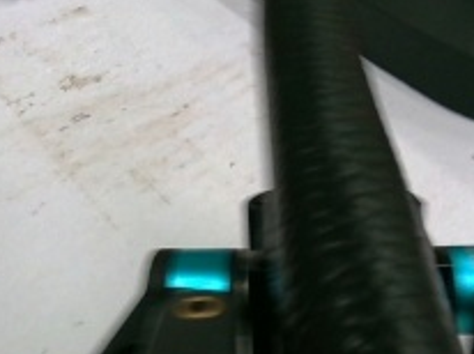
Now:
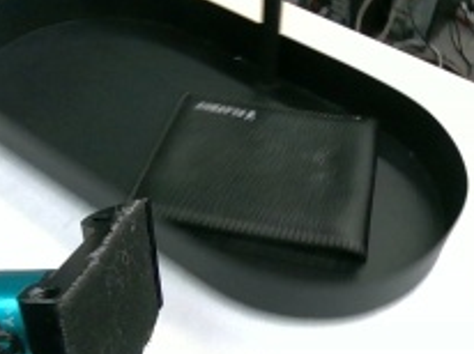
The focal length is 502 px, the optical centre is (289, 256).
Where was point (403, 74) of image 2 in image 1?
out of view
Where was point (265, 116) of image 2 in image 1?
out of view
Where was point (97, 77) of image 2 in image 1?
out of view
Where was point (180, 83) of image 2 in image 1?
out of view
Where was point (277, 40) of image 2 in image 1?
out of view
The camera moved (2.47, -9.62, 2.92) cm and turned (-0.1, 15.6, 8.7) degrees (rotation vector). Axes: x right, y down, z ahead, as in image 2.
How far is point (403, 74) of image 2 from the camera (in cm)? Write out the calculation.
In image 1: out of view, so can't triangulate
Estimated depth ≈ 38.0 cm
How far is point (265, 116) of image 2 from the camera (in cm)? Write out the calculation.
In image 1: out of view, so can't triangulate
Estimated depth ≈ 27.6 cm
